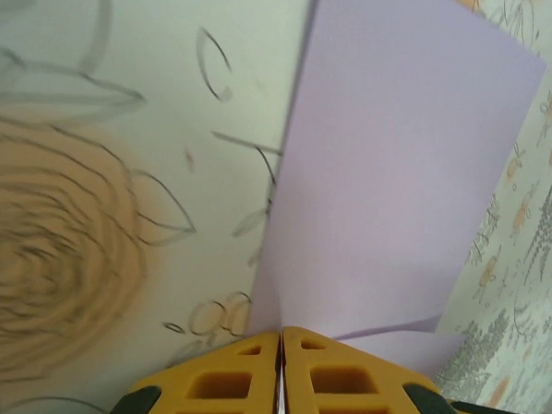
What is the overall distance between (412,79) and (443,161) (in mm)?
36

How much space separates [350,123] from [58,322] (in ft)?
0.23

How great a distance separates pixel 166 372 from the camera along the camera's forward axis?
69 millimetres

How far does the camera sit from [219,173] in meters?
0.07

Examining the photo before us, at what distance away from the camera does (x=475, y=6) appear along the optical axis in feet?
0.34

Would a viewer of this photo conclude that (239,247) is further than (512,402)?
No

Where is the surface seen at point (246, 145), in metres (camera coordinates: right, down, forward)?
(-0.006, -0.012, 0.069)

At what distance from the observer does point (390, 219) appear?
11.0 centimetres

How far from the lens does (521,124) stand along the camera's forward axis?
15.0 cm

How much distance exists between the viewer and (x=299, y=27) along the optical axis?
69mm

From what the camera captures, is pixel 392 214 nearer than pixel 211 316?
No

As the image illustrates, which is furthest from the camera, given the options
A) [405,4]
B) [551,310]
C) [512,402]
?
[512,402]

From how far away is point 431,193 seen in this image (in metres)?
0.12

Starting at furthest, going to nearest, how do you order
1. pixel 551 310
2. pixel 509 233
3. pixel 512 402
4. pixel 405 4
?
pixel 512 402
pixel 551 310
pixel 509 233
pixel 405 4

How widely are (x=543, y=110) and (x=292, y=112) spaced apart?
0.15 metres

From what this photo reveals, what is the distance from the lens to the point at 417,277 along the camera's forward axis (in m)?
0.13

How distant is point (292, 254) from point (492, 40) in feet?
0.31

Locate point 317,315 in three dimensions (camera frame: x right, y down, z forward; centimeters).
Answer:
(1.1, 3.0, 10.1)

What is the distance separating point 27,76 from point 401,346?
5.77 inches

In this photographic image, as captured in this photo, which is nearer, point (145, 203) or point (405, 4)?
point (145, 203)

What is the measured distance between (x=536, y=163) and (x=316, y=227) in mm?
151

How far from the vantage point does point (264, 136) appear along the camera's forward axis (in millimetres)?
72

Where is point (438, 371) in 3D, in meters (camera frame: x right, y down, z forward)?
(0.083, 0.084, 0.183)
